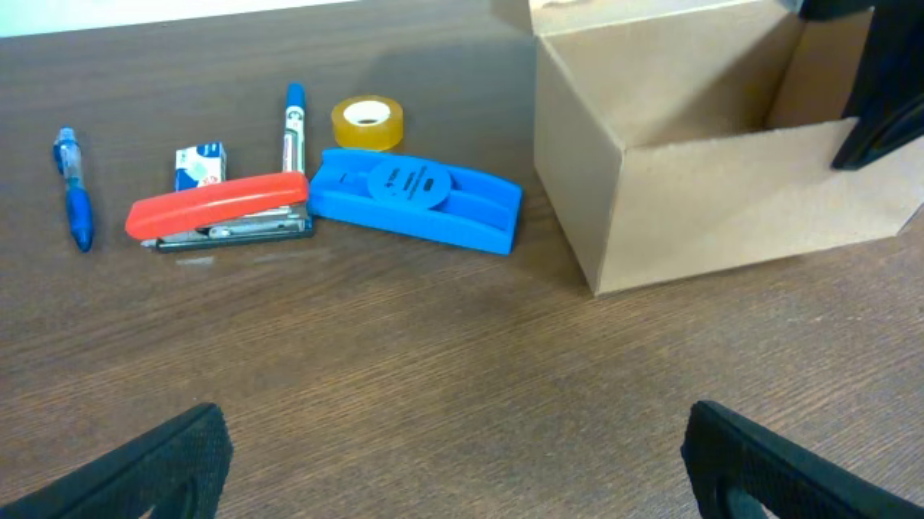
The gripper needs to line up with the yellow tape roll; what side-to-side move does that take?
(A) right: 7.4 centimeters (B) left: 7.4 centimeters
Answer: (B) left: 7.4 centimeters
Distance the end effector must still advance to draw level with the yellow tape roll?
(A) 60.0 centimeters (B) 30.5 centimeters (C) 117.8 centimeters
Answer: (B) 30.5 centimeters
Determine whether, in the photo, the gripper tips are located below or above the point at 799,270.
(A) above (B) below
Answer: (B) below
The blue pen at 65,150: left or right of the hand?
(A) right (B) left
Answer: (B) left
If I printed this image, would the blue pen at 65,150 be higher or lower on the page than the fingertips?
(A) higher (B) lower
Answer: (A) higher
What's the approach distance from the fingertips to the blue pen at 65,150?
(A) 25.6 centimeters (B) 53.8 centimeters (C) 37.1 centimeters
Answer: (A) 25.6 centimeters
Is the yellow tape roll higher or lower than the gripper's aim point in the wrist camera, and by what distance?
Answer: Up: 1.3 centimeters
